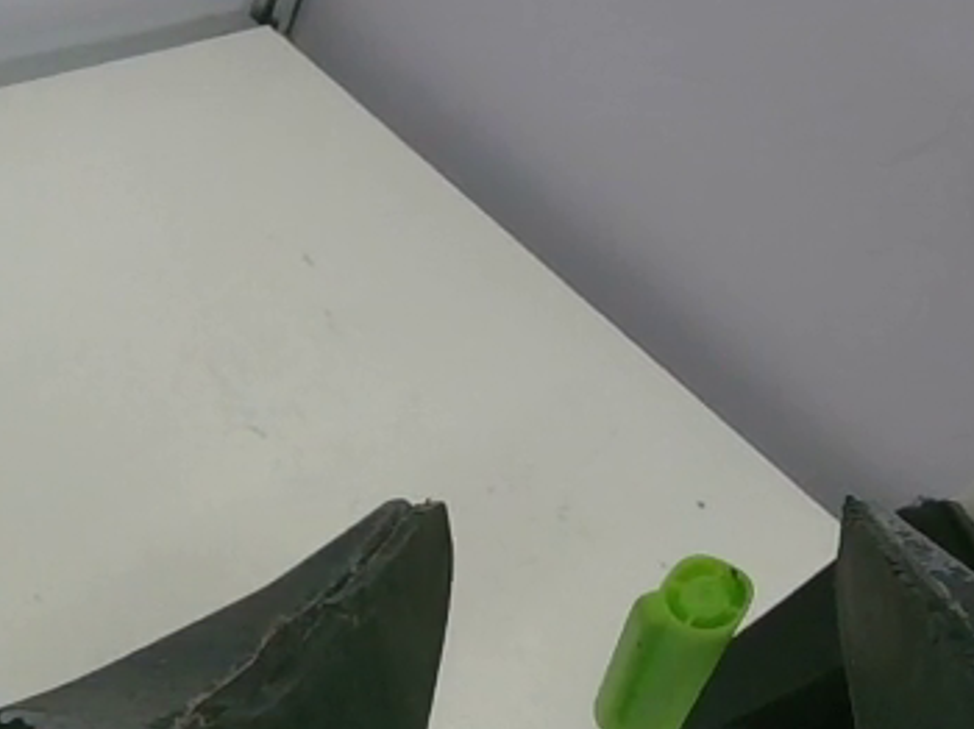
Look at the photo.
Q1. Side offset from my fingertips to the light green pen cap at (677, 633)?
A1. Laterally, the light green pen cap at (677, 633) lies away from the gripper tips by 5 millimetres right.

